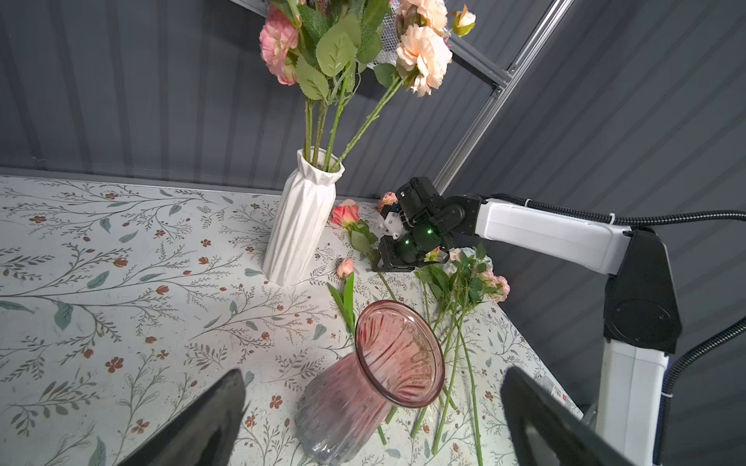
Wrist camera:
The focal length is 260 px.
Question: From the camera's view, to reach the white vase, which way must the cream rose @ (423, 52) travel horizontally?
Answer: left

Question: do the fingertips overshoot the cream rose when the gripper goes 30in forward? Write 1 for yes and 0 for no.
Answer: 1

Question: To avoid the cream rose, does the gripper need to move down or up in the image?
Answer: down

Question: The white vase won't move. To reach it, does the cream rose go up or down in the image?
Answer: down

